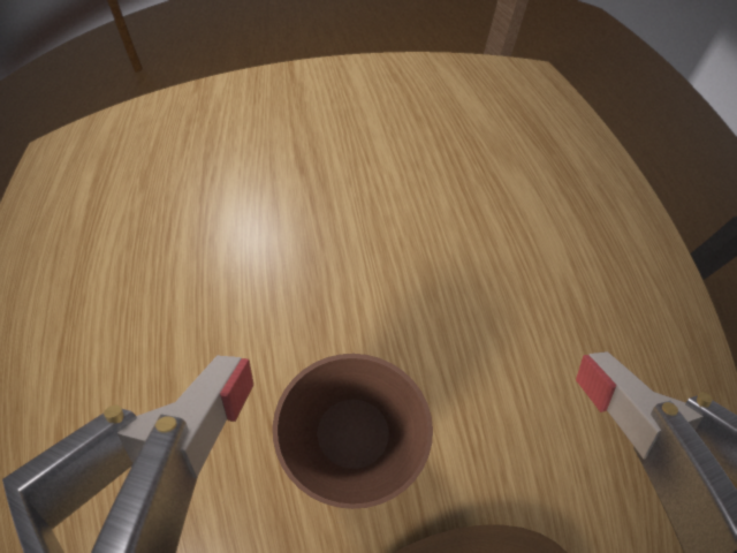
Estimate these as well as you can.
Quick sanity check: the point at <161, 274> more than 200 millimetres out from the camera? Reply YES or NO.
YES
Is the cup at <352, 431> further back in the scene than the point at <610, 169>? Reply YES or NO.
NO
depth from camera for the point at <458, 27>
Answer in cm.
That's 211.3 centimetres.
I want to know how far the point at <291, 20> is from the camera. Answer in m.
Depth: 2.066 metres.
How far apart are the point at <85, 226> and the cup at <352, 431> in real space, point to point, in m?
My estimate is 0.415 metres.
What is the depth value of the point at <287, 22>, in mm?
I'd say 2045 millimetres.
